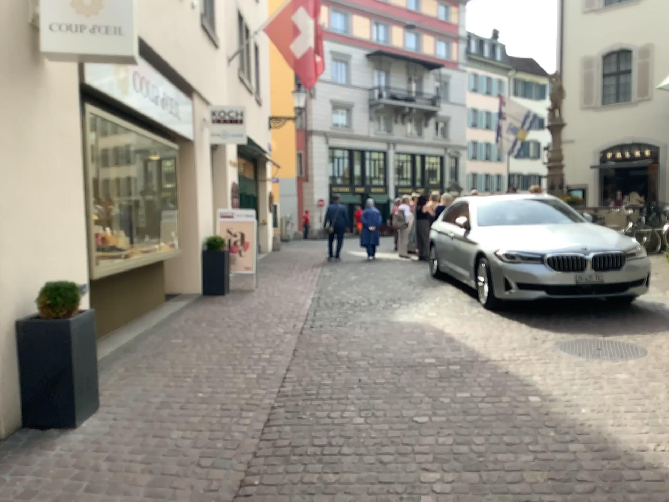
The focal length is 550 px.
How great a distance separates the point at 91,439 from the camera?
3303 mm

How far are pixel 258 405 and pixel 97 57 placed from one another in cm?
276

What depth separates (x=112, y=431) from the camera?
3.42 m

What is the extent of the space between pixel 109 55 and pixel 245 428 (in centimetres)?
279

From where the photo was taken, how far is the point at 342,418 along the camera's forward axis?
3541 millimetres

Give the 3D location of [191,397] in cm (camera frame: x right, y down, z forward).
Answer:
(-101, 107, 403)

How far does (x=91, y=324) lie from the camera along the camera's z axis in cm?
376

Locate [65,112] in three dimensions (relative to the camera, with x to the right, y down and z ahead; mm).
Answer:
(-1971, -1037, 4129)

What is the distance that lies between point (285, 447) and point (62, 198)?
2.48 m

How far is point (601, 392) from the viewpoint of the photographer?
370cm

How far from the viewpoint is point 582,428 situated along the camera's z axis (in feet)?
10.4

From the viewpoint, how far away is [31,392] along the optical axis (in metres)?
3.46

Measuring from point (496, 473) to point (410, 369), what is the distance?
5.84 ft

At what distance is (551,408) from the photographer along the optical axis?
138 inches

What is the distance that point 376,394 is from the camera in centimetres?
392

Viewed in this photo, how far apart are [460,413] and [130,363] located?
115 inches

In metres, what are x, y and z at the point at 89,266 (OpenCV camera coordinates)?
(-2.08, 0.13, 4.79)
